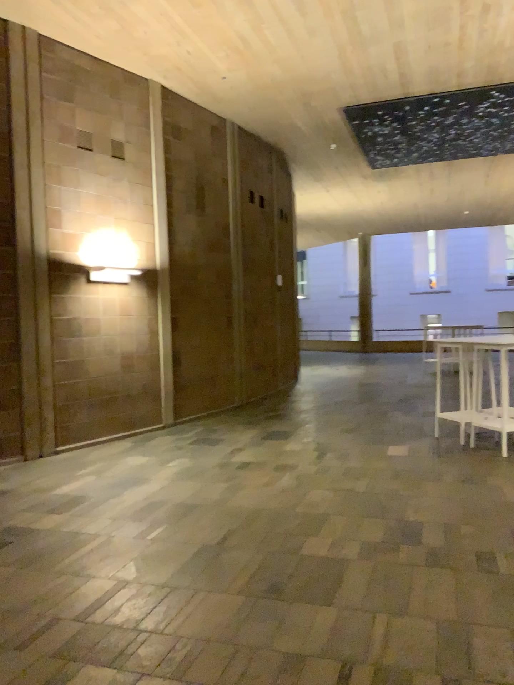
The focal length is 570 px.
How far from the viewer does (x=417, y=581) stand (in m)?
3.11

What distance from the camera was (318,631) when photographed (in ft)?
8.68

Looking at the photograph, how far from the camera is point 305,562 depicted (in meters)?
3.39

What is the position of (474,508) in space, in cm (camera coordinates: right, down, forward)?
(160, 127, 419)

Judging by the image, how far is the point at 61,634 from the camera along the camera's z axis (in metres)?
2.70

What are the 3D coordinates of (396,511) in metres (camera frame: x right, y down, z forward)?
(1.03, 1.29, 4.19)

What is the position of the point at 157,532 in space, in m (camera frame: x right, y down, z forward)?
(-0.67, 1.36, 3.93)

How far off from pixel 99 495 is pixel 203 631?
2387mm

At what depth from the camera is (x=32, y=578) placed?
3.33 metres

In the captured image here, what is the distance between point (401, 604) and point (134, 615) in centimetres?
134

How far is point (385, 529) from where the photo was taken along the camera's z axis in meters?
3.85

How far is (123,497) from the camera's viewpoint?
4711mm

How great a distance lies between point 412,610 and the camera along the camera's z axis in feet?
9.21

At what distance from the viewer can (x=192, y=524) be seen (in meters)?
4.06
